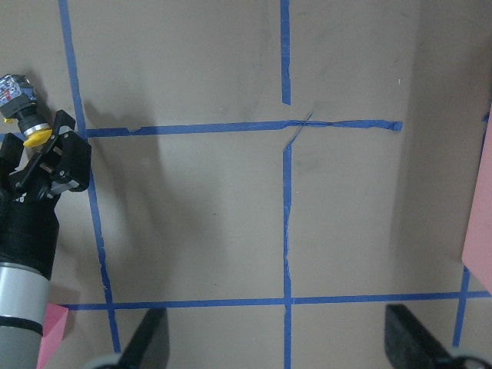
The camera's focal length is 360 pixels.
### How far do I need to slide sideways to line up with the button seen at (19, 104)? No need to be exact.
10 inches to the left

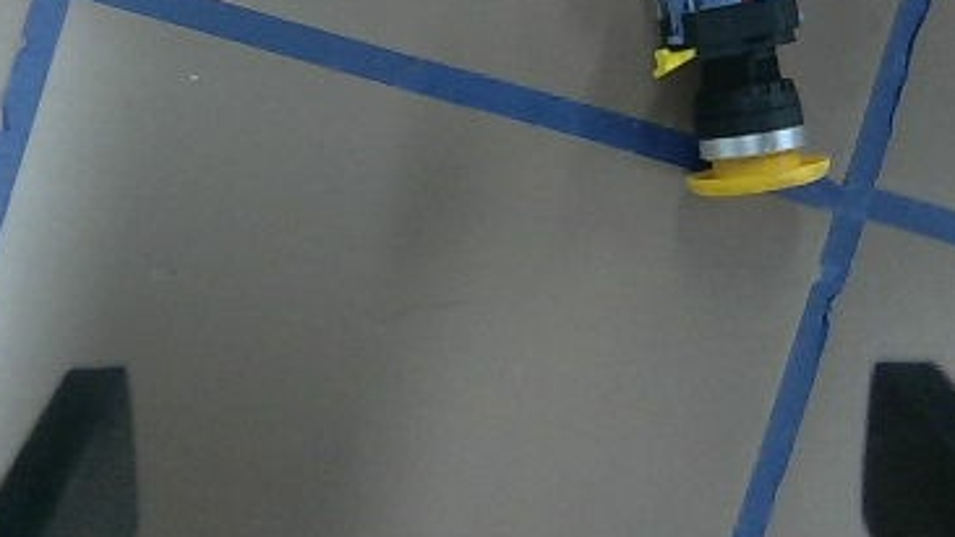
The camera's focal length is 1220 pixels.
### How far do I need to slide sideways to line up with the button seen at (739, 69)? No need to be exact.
3 inches to the right

